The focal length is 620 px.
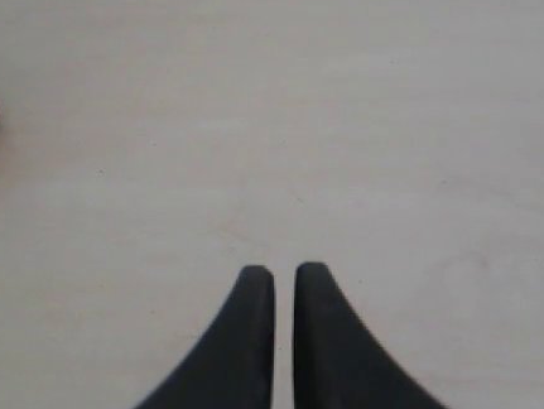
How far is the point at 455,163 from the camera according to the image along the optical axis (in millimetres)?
398

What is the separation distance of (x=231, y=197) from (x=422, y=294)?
14.2 centimetres

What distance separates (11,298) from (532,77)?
38.2 cm

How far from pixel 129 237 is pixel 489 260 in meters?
0.22

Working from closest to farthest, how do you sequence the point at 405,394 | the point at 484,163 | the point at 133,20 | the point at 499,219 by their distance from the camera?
1. the point at 405,394
2. the point at 499,219
3. the point at 484,163
4. the point at 133,20

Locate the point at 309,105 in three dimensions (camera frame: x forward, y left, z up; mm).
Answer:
(474, -29, 76)

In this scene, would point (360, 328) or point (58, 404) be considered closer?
point (360, 328)

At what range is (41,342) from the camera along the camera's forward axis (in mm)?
353

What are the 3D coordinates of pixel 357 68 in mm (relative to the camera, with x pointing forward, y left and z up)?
(499, -70, 111)

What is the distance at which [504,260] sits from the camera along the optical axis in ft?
1.11

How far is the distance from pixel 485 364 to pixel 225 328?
0.776 ft

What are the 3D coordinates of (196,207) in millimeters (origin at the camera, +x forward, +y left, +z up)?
(410, 50, -2)

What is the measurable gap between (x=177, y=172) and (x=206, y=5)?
271 millimetres

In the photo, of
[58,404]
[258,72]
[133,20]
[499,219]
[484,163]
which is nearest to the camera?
[58,404]

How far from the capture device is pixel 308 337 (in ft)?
0.30

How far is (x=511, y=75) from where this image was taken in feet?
1.50

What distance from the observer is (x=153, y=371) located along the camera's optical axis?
0.33 metres

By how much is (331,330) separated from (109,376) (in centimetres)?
26.3

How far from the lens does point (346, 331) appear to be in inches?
3.64

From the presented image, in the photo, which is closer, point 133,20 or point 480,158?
point 480,158

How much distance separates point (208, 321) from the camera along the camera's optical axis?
0.34m

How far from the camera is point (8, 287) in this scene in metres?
0.39
